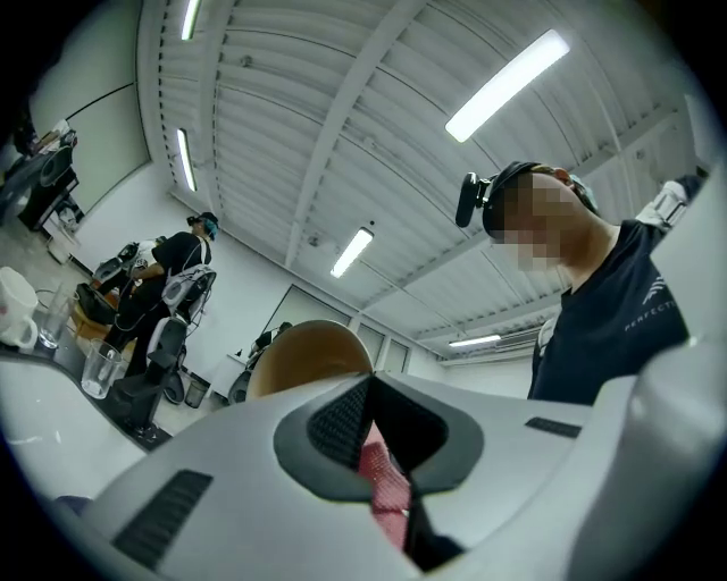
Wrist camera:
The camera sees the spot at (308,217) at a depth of 2.46 m.
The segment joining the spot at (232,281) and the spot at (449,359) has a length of 5.91 m.
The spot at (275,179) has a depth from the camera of 2.04 m.
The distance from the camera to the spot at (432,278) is 2.70 m.
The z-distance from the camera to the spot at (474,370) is 3.87 m.
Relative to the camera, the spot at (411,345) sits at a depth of 4.55 m.
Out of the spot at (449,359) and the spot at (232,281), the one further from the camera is the spot at (449,359).
